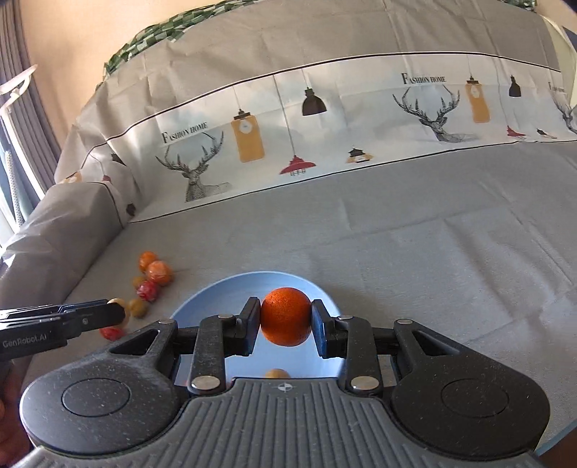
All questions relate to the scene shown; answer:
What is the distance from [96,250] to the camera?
0.464 m

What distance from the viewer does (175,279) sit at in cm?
38.7

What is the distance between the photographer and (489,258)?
25.3 cm

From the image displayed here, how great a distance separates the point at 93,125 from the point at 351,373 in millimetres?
844

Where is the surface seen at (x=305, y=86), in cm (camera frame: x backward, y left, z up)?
(-54.1, -4.5, 35.4)

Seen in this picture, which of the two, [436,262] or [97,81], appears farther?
[97,81]

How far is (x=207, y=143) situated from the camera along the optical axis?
61.2cm

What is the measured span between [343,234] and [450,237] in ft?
0.487

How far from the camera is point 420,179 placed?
0.423 metres

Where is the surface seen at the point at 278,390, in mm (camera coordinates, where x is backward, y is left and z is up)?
(-53, 2, -33)

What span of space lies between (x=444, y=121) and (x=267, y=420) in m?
0.711

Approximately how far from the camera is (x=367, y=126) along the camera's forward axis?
56.3cm

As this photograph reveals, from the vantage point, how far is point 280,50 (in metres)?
0.509

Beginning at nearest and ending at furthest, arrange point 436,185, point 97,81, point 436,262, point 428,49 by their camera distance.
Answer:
1. point 436,262
2. point 436,185
3. point 428,49
4. point 97,81

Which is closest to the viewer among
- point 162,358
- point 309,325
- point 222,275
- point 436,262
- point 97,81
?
point 162,358

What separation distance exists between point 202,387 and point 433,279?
277 millimetres

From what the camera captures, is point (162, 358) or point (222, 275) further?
point (222, 275)

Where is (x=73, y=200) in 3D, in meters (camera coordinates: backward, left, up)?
(-0.440, 0.453, 0.088)

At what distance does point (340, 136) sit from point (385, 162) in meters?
0.133

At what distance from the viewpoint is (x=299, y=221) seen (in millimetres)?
420

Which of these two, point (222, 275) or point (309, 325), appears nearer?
point (309, 325)

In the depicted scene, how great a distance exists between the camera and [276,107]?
0.564 meters

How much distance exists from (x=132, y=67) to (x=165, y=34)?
0.132 meters
